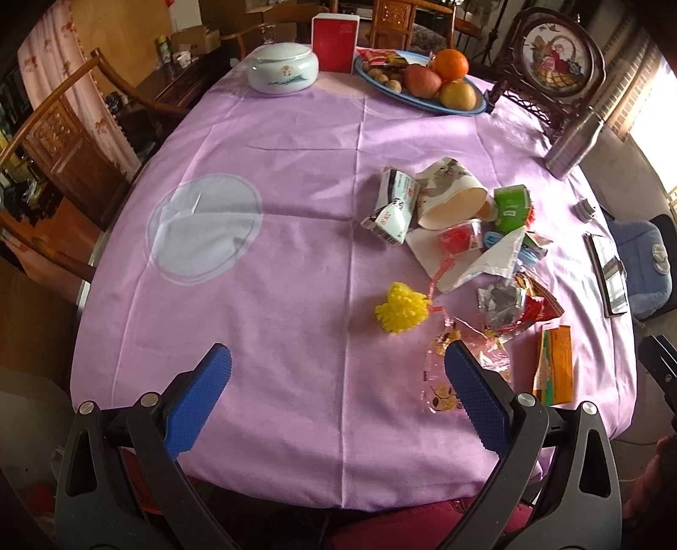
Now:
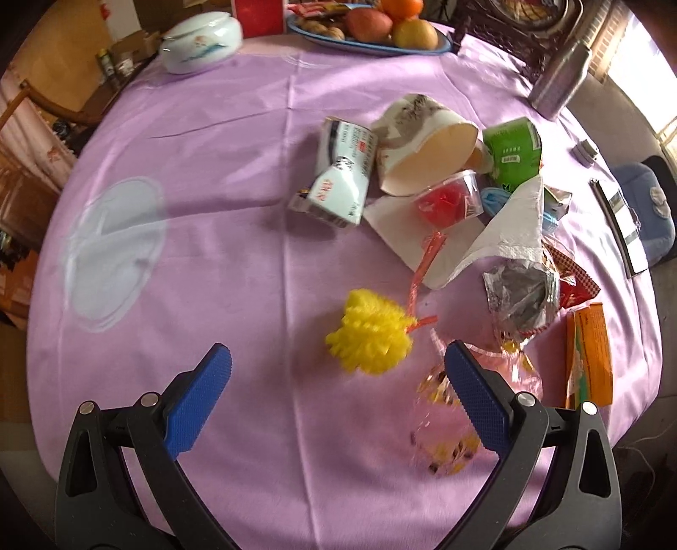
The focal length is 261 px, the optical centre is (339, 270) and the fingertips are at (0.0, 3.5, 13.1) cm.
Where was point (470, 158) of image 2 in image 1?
[480, 210]
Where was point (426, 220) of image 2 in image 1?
[444, 247]
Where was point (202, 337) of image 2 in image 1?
[285, 301]
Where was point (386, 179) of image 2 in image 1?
[422, 217]
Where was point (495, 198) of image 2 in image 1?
[494, 239]
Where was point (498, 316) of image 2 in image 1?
[485, 318]
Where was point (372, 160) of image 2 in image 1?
[415, 202]
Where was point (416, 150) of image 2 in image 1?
[445, 201]
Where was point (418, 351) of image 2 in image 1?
[429, 330]
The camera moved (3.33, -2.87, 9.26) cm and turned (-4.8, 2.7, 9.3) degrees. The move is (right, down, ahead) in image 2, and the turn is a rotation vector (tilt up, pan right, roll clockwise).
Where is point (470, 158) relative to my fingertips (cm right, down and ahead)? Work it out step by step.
Same point in image 1: (480, 210)
Lens distortion: too large to triangulate
Depth ≈ 19.0 cm
Right of the camera ≈ 11.3 cm
Down from the camera ≈ -9.7 cm
Offset = (right, down, depth) − fingertips = (11.3, -9.7, 19.0) − (0.0, 3.5, 13.1) = (11.3, -13.2, 5.9) cm
Is that point where the fingertips would close? no
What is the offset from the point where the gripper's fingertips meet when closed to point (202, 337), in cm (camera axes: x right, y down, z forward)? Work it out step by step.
Same point in image 1: (285, 301)
Lens distortion: too large to triangulate
Depth ≈ 15.5 cm
Right of the camera ≈ -9.3 cm
Down from the camera ≈ 4.5 cm
Offset = (right, down, depth) − fingertips = (-9.3, 4.5, 15.5) − (0.0, 3.5, 13.1) = (-9.3, 1.0, 2.4) cm
Is that point where the fingertips would close? no
